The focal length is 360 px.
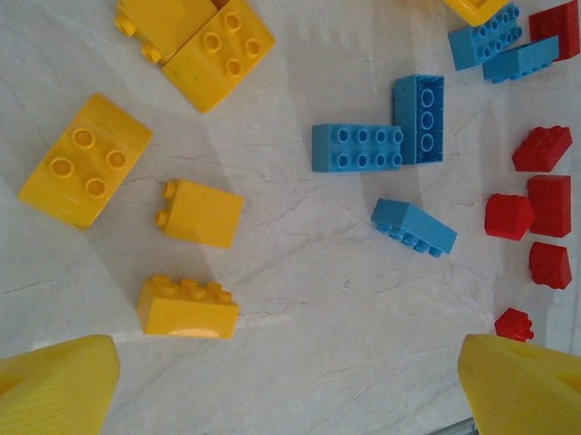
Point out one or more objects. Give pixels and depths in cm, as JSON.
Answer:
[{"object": "yellow brick", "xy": [187, 307], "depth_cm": 18.2}]

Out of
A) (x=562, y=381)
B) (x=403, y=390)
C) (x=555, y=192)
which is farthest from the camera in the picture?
(x=555, y=192)

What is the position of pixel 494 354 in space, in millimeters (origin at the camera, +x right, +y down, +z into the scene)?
(46, 30, 78)

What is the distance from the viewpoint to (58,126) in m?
0.170

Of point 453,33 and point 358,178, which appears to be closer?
point 358,178

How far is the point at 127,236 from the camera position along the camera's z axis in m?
0.193

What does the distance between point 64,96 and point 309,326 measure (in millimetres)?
208

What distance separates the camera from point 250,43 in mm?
191

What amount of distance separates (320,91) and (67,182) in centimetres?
16.1

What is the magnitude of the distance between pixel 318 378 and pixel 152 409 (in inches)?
4.84

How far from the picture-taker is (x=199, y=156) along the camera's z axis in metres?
0.206

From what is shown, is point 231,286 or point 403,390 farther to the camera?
point 403,390

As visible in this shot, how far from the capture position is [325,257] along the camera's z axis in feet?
0.856

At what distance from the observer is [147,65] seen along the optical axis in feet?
0.608

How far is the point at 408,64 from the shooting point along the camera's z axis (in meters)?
0.273

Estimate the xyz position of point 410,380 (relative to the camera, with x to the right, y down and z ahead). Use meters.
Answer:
(0.118, 0.151, 0.331)

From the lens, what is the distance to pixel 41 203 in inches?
6.32

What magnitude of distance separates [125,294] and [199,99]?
0.115 m
